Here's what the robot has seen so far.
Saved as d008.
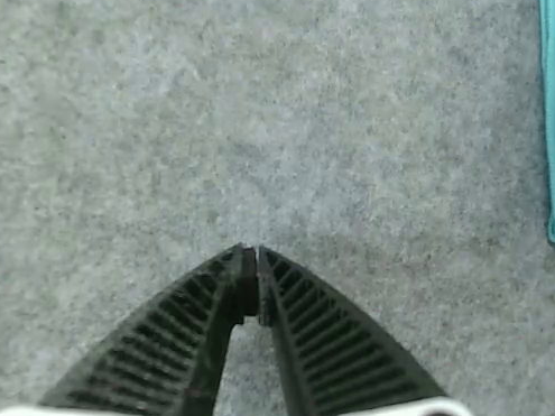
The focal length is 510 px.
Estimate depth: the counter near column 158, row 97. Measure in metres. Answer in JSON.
{"estimate_m": 0.137}
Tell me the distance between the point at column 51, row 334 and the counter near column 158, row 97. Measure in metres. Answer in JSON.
{"estimate_m": 0.067}
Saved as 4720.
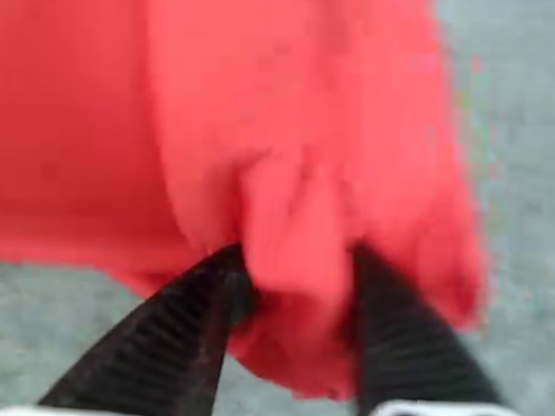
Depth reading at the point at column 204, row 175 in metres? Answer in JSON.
{"estimate_m": 0.114}
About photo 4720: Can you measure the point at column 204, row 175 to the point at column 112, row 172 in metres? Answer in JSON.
{"estimate_m": 0.021}
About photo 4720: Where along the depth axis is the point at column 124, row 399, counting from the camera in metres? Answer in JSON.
{"estimate_m": 0.084}
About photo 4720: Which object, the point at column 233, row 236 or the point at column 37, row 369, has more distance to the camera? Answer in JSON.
{"estimate": "point at column 37, row 369"}
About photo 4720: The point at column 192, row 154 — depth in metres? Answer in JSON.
{"estimate_m": 0.112}
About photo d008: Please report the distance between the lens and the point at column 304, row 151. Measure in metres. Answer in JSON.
{"estimate_m": 0.142}
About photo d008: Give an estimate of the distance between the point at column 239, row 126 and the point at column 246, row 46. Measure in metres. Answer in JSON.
{"estimate_m": 0.023}
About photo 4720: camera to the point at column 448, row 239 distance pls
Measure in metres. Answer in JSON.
{"estimate_m": 0.117}
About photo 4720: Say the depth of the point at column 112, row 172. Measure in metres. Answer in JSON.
{"estimate_m": 0.115}
